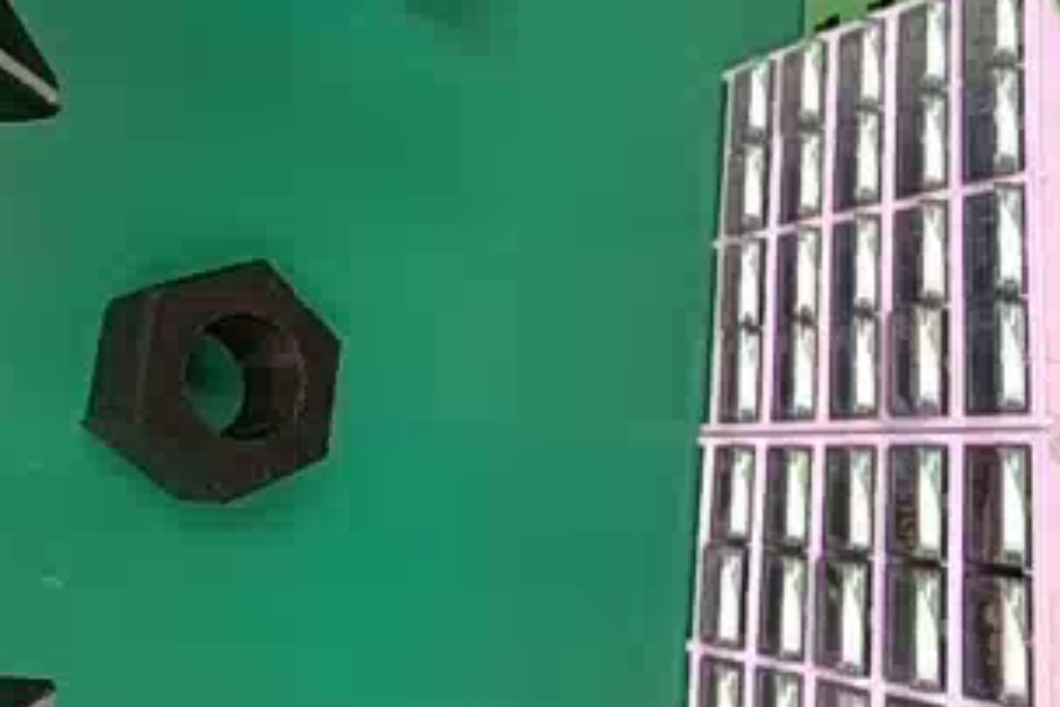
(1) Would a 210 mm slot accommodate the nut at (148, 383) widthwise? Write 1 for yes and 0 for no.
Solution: 1
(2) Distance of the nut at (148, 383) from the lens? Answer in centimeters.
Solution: 26.6 cm.
